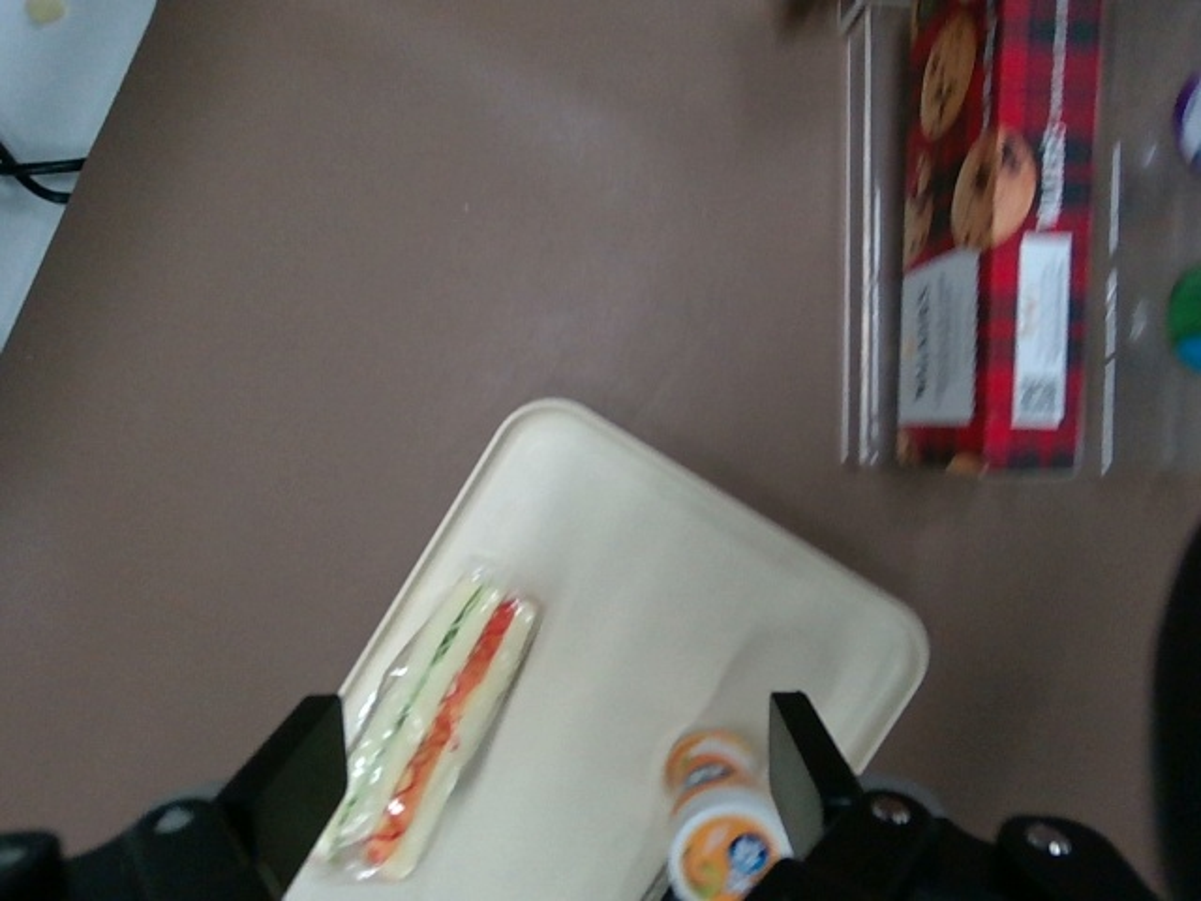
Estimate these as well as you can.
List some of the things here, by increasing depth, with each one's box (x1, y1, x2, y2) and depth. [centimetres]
1. red cookie box: [897, 0, 1102, 473]; 27.6 cm
2. white plastic bottle: [664, 730, 792, 901]; 31.5 cm
3. wrapped sandwich: [315, 576, 537, 878]; 39.7 cm
4. beige tray: [289, 400, 927, 901]; 39.9 cm

